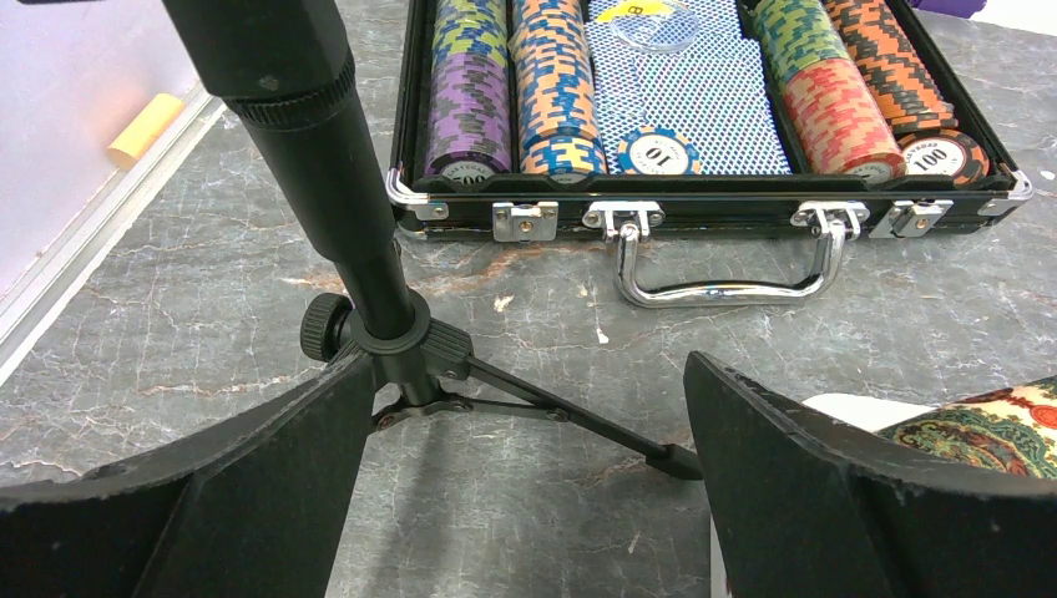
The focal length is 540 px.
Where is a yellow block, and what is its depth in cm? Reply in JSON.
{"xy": [156, 117], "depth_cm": 32.6}
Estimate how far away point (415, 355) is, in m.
0.156
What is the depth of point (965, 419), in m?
0.118
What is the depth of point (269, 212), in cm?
26.4
